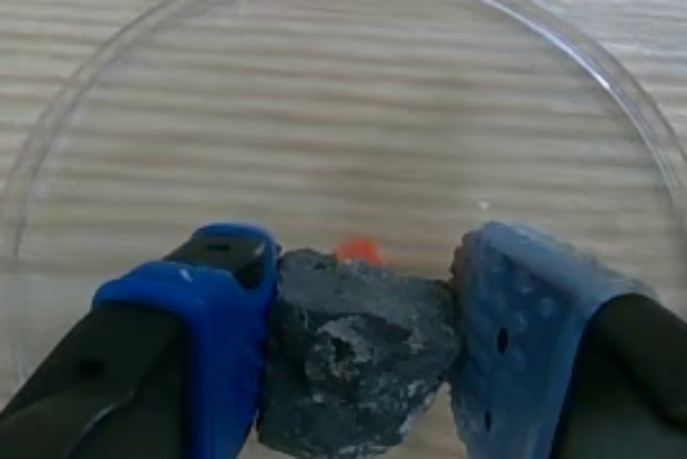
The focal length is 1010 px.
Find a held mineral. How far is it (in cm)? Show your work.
Location: (347, 367)
Opposite edges: (267, 347), (444, 379)
Apparent size = sqrt((444 - 267)**2 + (379 - 347)**2) = 180 px
Physical size ~ 2.4 cm
Distance from the camera = focal length * physical size / apparent size = 1010 * 2.4 / 180 = 13.5 cm
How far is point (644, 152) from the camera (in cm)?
13.3
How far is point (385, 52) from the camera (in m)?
0.136
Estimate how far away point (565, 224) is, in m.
0.135
